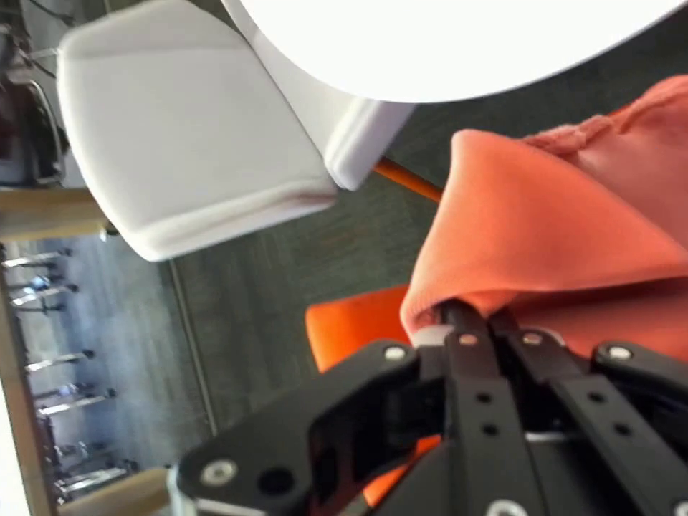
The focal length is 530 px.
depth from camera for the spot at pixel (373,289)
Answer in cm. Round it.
Looks like 161 cm.
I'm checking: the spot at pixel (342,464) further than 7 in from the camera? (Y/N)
N
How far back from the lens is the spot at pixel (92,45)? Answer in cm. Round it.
The spot at pixel (92,45) sits about 102 cm away.
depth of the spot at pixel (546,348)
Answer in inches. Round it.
Looks like 5 in.
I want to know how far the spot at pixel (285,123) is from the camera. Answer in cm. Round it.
I'd estimate 104 cm.
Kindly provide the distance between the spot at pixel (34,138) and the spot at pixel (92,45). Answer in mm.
I'd say 1698 mm.
